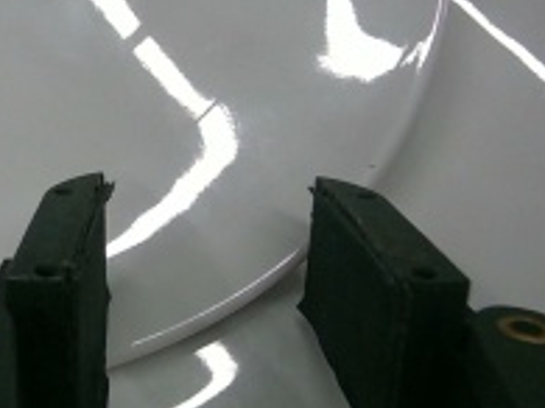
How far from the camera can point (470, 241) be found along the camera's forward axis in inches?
4.88

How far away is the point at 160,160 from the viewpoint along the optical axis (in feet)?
0.361

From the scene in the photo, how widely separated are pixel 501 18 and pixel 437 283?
0.098 meters

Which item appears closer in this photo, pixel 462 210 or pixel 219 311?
pixel 219 311

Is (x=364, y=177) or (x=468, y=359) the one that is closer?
(x=468, y=359)

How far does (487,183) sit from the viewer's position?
130 mm

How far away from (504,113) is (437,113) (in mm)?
23

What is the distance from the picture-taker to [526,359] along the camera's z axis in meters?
0.066

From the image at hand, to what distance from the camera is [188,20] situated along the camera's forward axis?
12.7 cm

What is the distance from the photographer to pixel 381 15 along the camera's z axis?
0.398ft

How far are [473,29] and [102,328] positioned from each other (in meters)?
0.111

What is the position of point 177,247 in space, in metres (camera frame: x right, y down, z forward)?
(-0.016, 0.007, 0.100)

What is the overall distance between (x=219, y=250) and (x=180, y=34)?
0.051 m

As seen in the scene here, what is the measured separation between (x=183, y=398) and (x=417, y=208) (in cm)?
5.2

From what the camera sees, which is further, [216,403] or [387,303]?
[216,403]

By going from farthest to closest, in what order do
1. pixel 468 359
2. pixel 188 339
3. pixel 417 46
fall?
pixel 417 46 → pixel 188 339 → pixel 468 359

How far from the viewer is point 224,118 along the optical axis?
11.5 centimetres

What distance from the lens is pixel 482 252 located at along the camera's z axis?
0.404 ft

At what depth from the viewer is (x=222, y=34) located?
12.5 cm

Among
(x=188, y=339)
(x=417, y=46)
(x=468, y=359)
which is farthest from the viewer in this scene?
(x=417, y=46)

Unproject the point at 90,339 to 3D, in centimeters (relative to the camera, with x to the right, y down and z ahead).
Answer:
(-2.3, 1.7, 7.6)

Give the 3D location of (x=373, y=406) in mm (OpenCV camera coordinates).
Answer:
(12, 24, 77)
